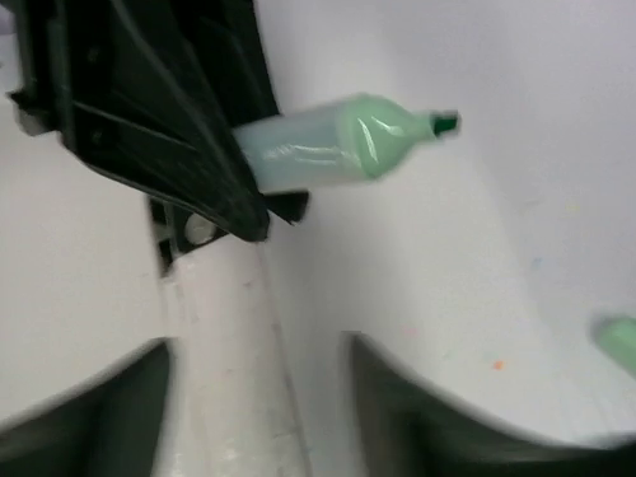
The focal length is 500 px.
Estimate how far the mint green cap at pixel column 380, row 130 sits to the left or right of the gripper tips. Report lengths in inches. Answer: 1.3 inches to the right to line up with the mint green cap at pixel column 380, row 130.
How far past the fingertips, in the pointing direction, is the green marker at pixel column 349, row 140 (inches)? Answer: Something like 1.4 inches.
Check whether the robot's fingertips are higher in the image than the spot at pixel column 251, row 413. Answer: Yes.
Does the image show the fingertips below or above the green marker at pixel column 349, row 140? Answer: In the image, the fingertips are below the green marker at pixel column 349, row 140.
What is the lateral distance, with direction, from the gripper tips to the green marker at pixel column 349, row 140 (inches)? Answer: It comes to 1.0 inches to the right.
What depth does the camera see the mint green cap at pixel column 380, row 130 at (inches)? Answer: That's 5.1 inches.
